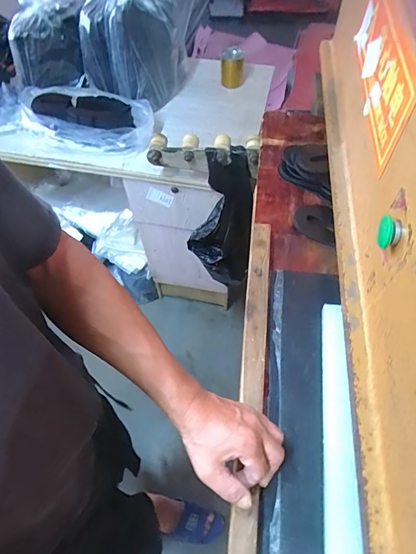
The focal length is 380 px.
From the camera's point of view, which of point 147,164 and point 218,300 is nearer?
point 147,164

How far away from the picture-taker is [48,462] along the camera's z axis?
333 mm

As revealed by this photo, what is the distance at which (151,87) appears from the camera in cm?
111.2

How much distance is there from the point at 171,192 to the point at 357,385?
0.739m

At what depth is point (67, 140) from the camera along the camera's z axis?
102.9 centimetres

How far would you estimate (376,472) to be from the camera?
42.7 centimetres

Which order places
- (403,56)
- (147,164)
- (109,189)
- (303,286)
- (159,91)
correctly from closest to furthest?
(403,56) → (303,286) → (147,164) → (159,91) → (109,189)

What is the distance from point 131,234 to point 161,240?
22.3 cm

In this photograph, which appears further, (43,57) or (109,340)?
(43,57)

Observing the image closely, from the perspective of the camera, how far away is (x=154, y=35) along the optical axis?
101.3 centimetres

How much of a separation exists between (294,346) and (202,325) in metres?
1.046

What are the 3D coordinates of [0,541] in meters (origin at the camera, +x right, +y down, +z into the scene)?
(-0.153, 0.195, 0.283)

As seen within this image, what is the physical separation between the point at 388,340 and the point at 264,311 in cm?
19.9

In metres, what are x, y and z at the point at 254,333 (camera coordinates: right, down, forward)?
(0.070, 0.085, 0.581)

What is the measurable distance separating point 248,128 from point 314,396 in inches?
32.00

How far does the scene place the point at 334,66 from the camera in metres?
0.841

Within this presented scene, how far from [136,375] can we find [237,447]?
138 mm

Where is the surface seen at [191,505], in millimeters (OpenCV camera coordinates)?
(-52, 716, 1205)

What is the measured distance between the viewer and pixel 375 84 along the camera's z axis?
55.7 cm

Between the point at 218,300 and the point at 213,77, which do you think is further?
the point at 218,300

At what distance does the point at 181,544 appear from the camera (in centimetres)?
118.7

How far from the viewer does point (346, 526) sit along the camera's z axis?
2.744ft

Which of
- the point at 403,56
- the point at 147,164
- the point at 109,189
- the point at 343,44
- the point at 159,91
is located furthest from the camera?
the point at 109,189
